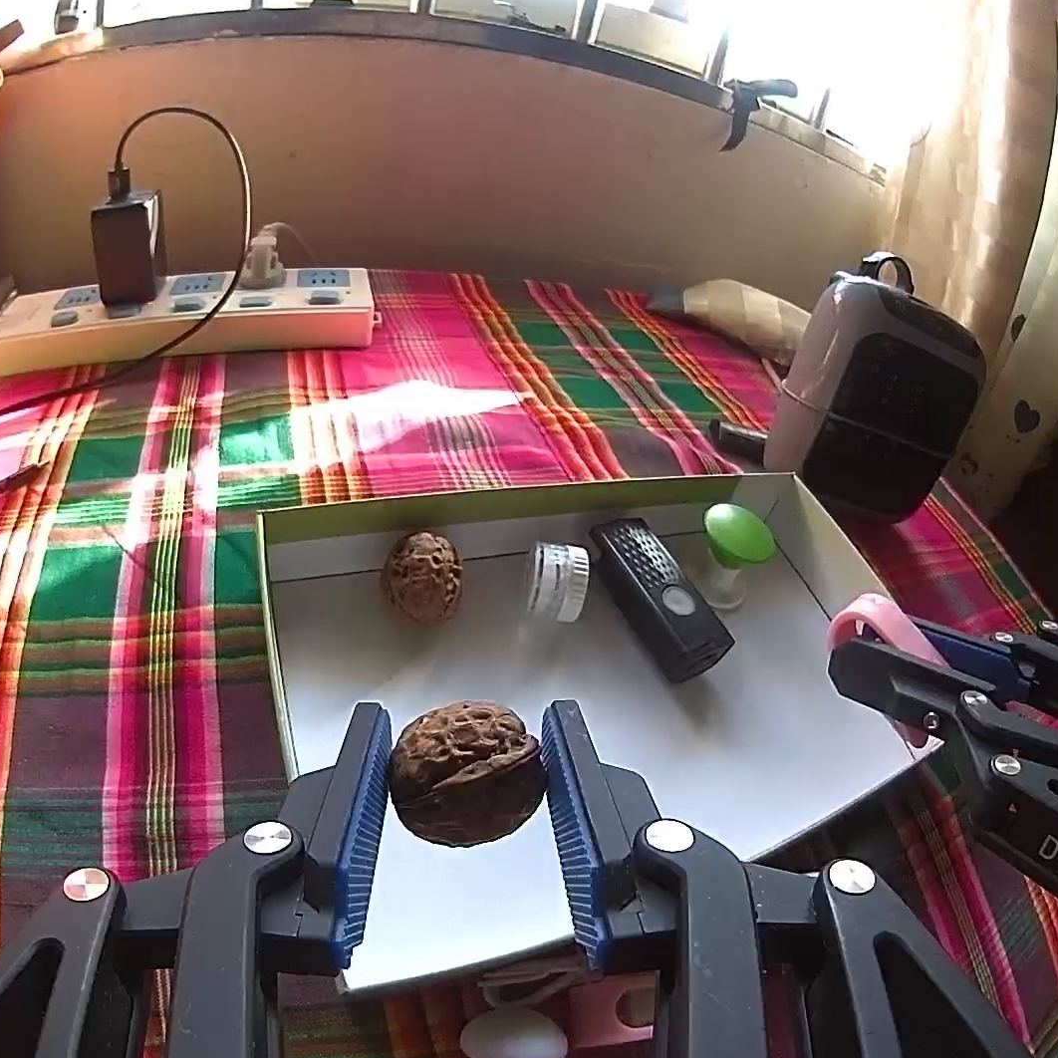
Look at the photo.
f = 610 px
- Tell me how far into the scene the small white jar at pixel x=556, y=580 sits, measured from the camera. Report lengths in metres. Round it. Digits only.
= 0.21
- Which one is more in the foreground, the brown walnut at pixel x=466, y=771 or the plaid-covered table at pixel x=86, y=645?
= brown walnut
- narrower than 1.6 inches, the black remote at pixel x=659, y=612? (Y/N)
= Y
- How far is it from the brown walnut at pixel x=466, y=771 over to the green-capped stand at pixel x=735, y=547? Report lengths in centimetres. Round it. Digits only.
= 17
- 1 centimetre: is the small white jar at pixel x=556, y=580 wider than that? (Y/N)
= Y
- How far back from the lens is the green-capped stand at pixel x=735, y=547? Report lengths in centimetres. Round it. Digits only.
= 22
